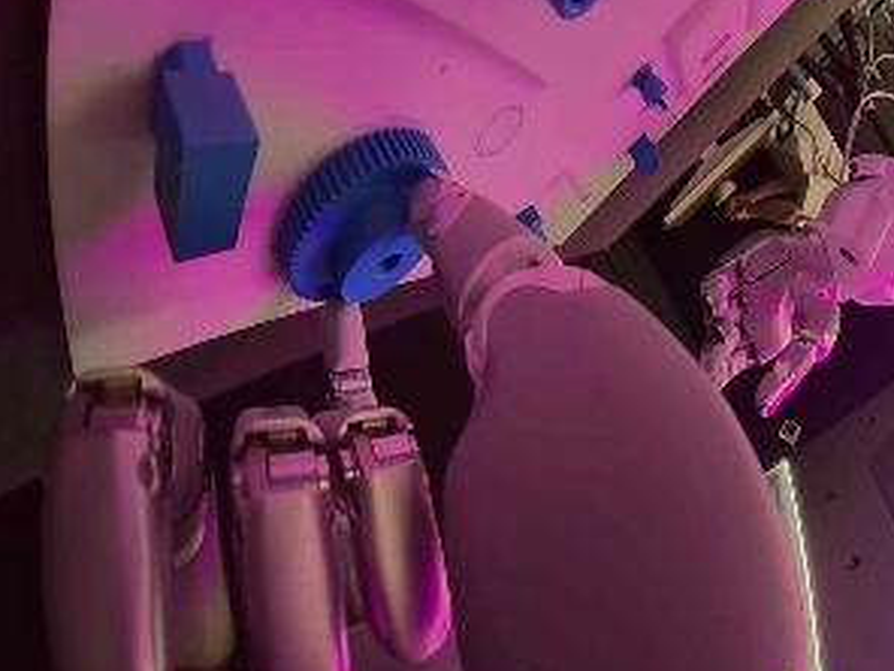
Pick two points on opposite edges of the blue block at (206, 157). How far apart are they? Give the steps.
True size ≈ 3.2 cm
Endpoints: (200, 39), (211, 254)
Apparent size = √((211 - 200)² + (254 - 39)²) = 215 px
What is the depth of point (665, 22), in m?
0.151
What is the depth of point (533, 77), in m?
0.133
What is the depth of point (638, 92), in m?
0.202
